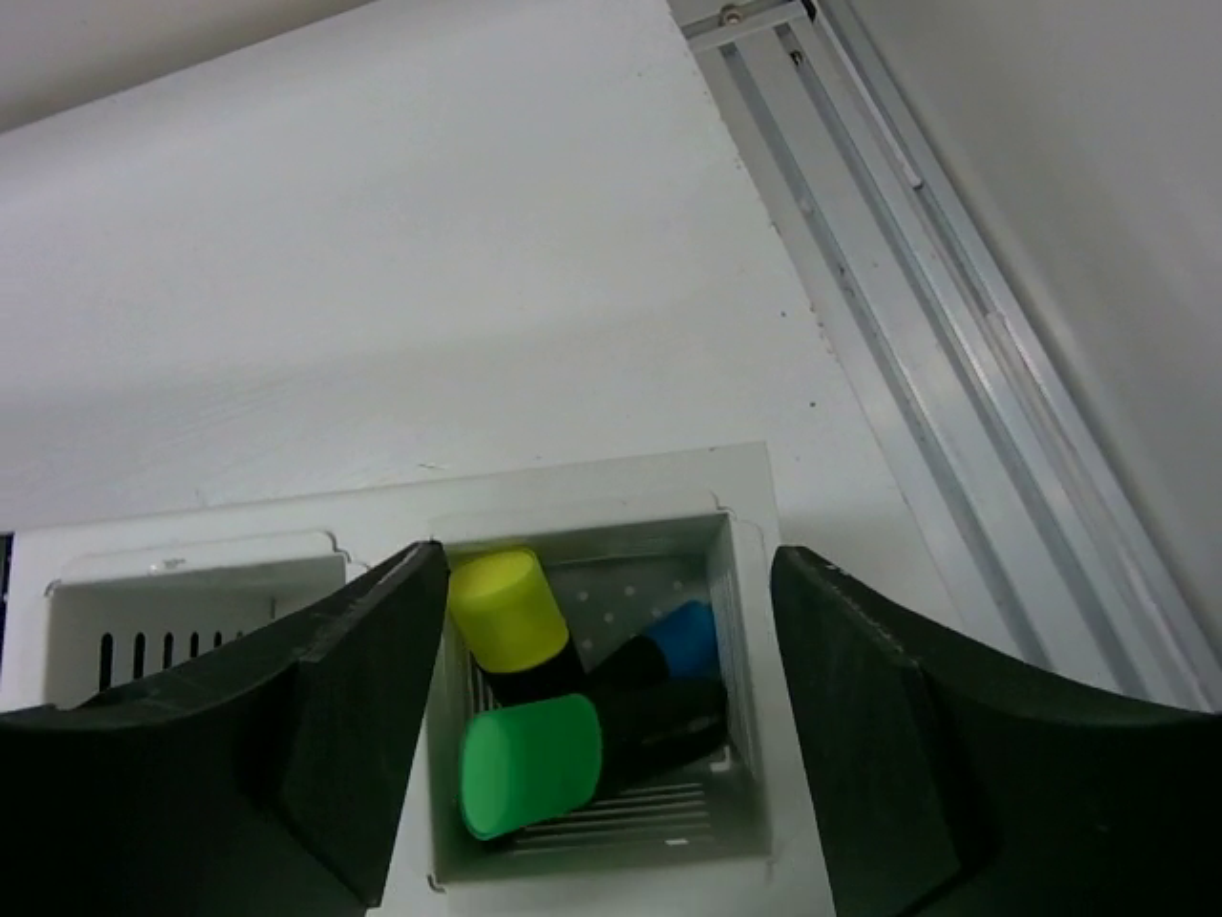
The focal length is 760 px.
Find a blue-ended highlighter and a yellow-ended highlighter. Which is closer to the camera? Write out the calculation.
Blue-ended highlighter: at (676, 648), depth ~ 23.3 cm
Yellow-ended highlighter: at (506, 616), depth ~ 19.3 cm
Compare the depths: 19.3 < 23.3
Closer: yellow-ended highlighter
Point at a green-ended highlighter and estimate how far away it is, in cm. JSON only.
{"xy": [541, 759], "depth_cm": 16.0}
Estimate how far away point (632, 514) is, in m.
0.174
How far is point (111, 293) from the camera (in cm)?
34.4
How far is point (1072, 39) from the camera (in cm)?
27.5
